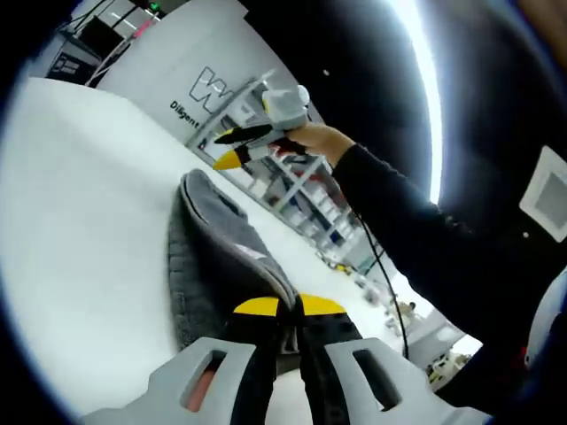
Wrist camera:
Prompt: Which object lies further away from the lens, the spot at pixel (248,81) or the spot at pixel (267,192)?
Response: spot at pixel (267,192)

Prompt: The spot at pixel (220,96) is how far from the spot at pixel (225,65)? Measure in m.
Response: 0.48

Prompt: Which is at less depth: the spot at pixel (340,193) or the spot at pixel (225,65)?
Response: spot at pixel (225,65)

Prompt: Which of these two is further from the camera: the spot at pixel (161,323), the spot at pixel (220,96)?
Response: spot at pixel (220,96)

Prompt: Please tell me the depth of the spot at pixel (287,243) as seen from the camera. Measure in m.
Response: 0.76

